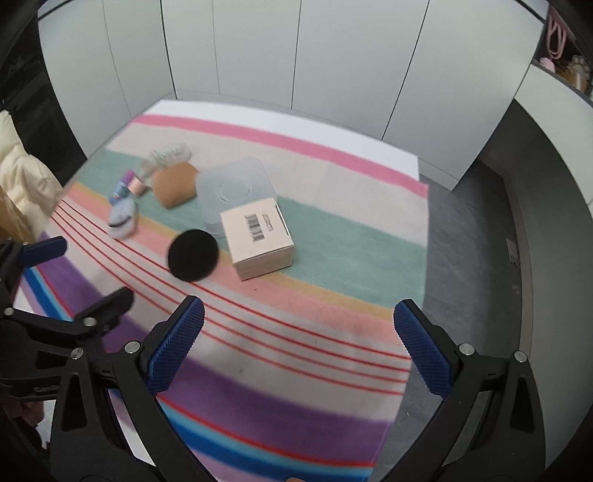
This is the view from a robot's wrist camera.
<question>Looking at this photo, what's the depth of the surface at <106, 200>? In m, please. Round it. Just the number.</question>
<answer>0.24</answer>
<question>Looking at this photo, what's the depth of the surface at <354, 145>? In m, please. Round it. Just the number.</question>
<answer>0.32</answer>
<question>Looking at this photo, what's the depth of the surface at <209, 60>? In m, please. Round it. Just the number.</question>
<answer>0.91</answer>
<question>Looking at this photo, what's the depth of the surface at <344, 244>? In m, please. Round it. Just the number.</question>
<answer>0.23</answer>
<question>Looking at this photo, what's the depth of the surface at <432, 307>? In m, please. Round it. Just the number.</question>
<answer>0.66</answer>
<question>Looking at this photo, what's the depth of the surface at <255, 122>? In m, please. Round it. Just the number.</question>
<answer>0.33</answer>
